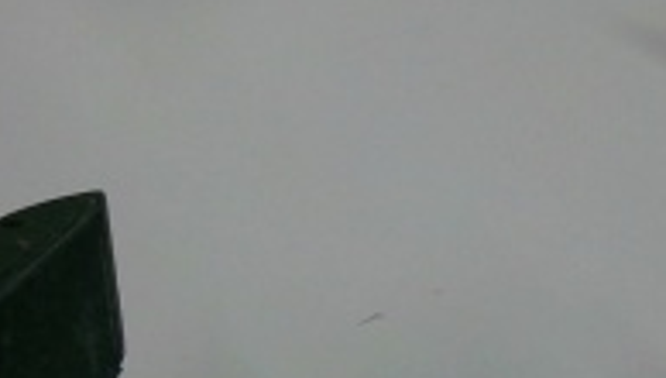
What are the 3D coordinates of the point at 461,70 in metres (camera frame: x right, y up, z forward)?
(0.049, 0.044, 0.276)

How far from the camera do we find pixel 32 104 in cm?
26.9

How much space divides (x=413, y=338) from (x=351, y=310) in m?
0.018

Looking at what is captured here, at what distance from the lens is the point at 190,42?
0.296m

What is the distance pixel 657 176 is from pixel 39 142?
19.8 centimetres

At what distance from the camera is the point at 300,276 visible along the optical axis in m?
0.202

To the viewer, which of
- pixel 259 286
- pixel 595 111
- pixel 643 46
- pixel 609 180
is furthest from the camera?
pixel 643 46

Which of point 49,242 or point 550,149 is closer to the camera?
point 49,242

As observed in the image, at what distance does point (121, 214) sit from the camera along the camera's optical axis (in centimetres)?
22.4

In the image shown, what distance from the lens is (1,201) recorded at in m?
0.231

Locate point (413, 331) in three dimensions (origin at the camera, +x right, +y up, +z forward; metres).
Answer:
(0.021, -0.035, 0.186)

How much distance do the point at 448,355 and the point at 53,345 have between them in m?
0.117

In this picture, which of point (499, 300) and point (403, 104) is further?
point (403, 104)

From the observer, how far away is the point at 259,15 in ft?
1.025

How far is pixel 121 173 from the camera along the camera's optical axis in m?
0.237

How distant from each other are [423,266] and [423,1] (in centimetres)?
15.5

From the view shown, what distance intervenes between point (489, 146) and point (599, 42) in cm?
8.5

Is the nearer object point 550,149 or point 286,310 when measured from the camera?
point 286,310

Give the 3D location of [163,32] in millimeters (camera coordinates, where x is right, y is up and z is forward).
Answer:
(-66, 62, 303)

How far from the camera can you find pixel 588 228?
209mm

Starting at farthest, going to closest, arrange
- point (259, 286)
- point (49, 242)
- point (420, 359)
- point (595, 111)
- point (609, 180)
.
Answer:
point (595, 111)
point (609, 180)
point (259, 286)
point (420, 359)
point (49, 242)

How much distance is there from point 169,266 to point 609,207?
0.416ft

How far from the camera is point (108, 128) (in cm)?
25.5
